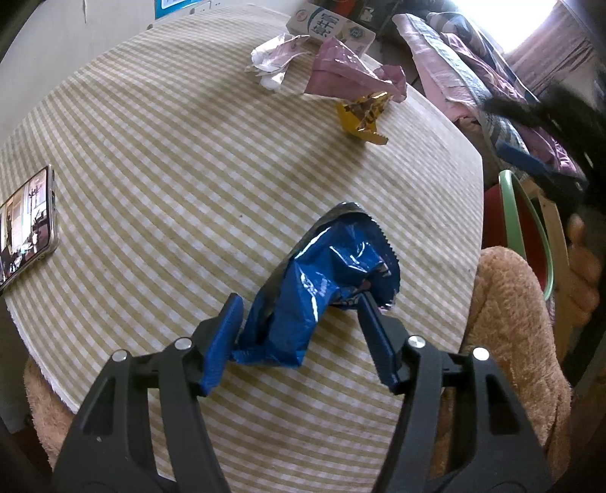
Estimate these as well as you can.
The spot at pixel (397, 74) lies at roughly 0.219 m from the camera.
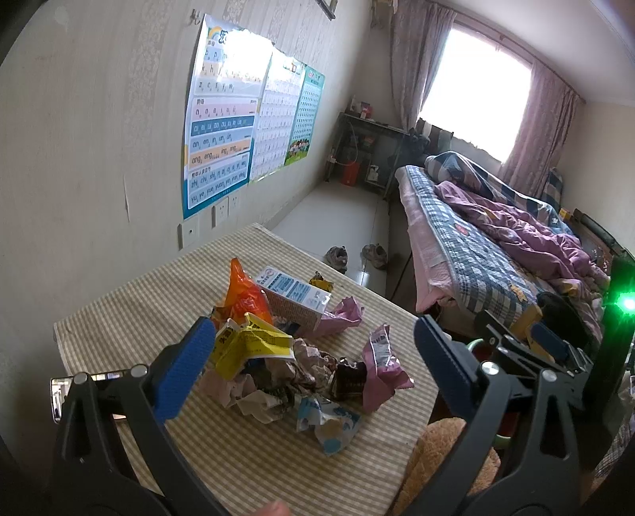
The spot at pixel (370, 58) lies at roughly 2.022 m from the camera.
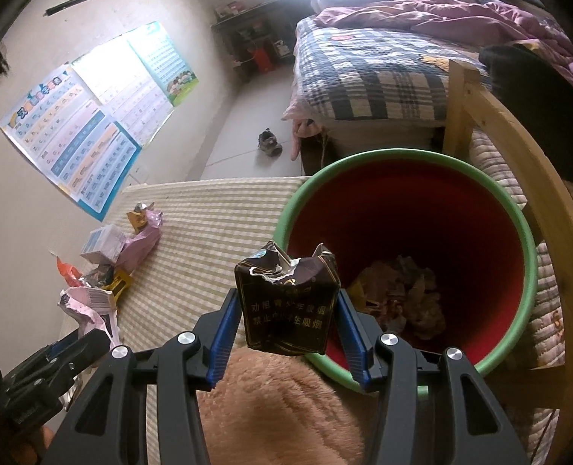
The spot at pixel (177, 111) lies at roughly 1.078 m from the camera.
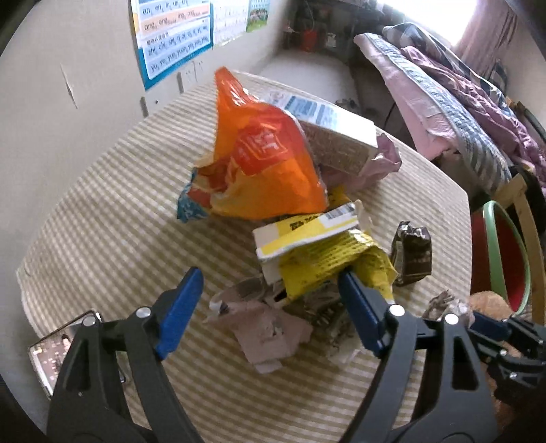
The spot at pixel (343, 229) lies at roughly 0.114 m from the camera.
